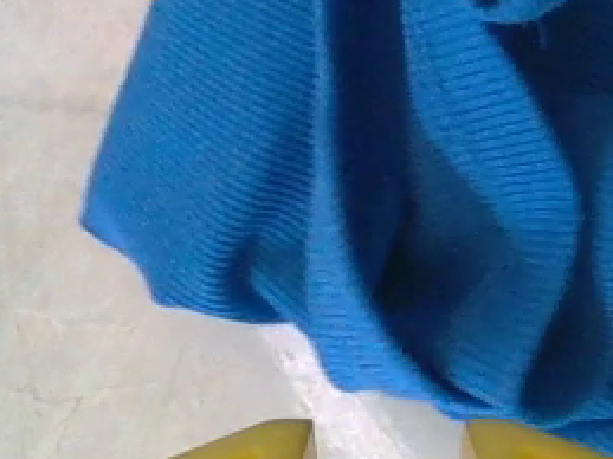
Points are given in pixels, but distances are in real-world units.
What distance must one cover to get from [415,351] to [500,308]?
0.01 meters

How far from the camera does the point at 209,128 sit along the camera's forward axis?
6.36 inches

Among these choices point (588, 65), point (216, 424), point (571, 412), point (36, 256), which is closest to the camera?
point (571, 412)

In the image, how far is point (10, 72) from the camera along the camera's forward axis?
10.58 inches

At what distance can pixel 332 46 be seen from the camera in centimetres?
13.7

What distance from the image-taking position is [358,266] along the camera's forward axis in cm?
13.9

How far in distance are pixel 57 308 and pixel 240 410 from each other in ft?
0.20

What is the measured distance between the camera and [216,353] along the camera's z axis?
214mm

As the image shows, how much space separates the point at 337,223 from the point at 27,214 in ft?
0.46

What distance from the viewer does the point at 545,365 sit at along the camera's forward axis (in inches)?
5.45

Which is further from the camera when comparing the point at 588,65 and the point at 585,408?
the point at 588,65

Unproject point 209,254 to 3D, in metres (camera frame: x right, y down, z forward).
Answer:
(-0.017, 0.004, 0.167)

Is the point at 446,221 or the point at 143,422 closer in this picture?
the point at 446,221

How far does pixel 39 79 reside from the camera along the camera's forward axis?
26.1cm

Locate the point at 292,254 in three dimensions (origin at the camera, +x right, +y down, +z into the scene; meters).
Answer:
(-0.002, 0.004, 0.166)

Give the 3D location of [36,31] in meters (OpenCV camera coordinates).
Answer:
(-0.077, -0.056, 0.265)

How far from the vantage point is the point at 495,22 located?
11.5cm

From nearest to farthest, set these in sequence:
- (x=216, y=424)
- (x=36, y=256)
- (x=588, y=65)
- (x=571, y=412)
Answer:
1. (x=571, y=412)
2. (x=588, y=65)
3. (x=216, y=424)
4. (x=36, y=256)

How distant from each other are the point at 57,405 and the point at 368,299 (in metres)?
0.12

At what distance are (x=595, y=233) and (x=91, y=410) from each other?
0.14 metres

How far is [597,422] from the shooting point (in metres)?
0.14

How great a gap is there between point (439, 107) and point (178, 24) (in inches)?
2.21
